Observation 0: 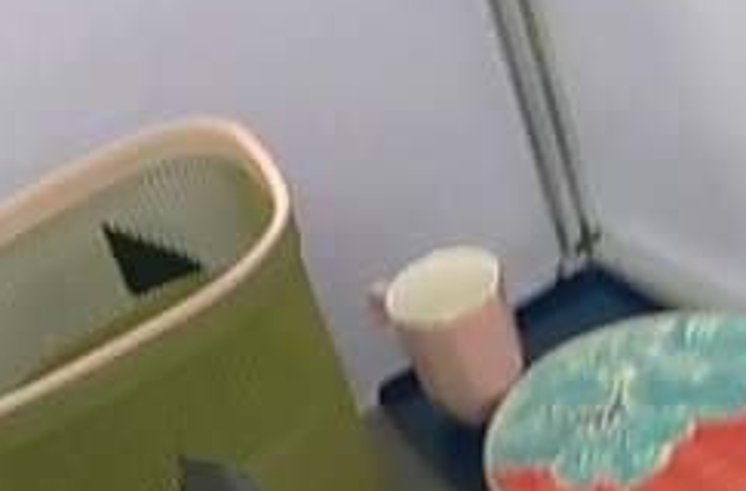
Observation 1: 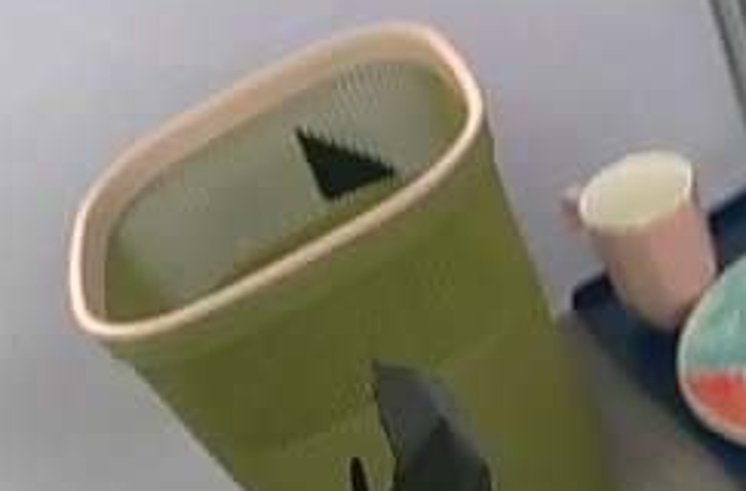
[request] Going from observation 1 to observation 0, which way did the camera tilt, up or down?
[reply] Up
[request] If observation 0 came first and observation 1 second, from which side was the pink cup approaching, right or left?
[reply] Left
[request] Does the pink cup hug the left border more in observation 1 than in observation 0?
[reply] No
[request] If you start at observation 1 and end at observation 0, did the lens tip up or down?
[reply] Up
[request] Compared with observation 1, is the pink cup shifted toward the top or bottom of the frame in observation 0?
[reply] Bottom
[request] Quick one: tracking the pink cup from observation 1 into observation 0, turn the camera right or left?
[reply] Left
